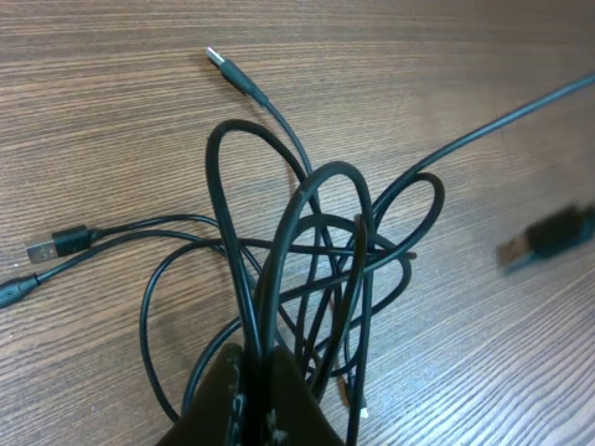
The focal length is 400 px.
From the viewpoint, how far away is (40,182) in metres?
0.190

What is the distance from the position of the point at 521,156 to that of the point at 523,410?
24.0 cm

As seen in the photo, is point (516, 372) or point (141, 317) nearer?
point (141, 317)

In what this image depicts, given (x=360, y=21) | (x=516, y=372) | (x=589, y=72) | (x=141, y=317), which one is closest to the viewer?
(x=141, y=317)

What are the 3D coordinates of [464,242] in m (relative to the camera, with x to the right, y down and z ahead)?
(0.140, 0.016, 0.356)

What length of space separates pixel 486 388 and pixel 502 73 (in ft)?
1.021

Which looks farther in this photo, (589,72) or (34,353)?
(589,72)

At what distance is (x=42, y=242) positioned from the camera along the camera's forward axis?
0.610 feet

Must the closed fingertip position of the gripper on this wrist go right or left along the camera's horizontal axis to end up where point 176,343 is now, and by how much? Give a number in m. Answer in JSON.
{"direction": "left", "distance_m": 0.056}

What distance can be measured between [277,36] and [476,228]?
9.24 inches

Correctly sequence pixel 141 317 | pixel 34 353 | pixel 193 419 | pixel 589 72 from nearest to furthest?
pixel 193 419 < pixel 34 353 < pixel 141 317 < pixel 589 72

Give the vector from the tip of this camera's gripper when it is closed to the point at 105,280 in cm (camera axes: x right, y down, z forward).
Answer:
(-8.9, -0.4, 10.4)

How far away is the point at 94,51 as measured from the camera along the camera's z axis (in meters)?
0.215

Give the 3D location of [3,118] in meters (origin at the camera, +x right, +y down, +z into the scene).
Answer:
(-0.147, -0.052, 0.186)

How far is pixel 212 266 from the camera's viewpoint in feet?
0.759

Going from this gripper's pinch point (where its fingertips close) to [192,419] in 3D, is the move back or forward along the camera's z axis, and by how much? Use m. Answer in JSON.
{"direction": "back", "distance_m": 0.036}

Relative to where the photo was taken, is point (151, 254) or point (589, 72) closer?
point (151, 254)

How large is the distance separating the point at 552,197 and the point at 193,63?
15.40 inches

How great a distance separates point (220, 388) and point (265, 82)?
9.47 inches

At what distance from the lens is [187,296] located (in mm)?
221

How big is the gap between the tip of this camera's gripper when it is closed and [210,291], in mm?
140

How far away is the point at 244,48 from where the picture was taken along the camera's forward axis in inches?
10.64

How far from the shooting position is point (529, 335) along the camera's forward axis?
15.05 inches

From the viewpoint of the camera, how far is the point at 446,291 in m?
0.334

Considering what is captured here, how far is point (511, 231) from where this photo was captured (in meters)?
0.396

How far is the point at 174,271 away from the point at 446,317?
0.221 metres

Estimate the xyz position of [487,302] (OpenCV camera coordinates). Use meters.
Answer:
(0.161, 0.068, 0.359)
